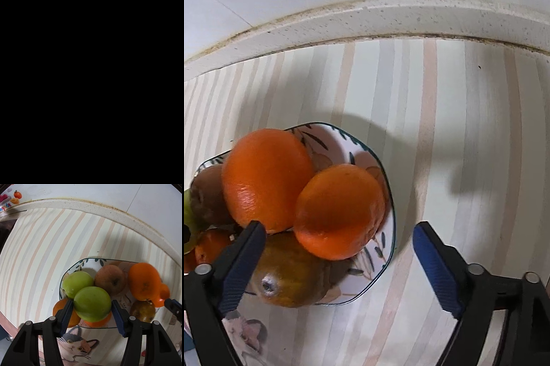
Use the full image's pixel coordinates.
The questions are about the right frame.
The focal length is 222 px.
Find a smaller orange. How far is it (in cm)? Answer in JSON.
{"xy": [340, 211], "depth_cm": 12.0}
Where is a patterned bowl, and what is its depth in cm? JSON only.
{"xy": [388, 208], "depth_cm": 15.2}
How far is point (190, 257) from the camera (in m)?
0.197
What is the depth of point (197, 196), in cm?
18.1
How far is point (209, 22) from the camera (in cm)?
20.1
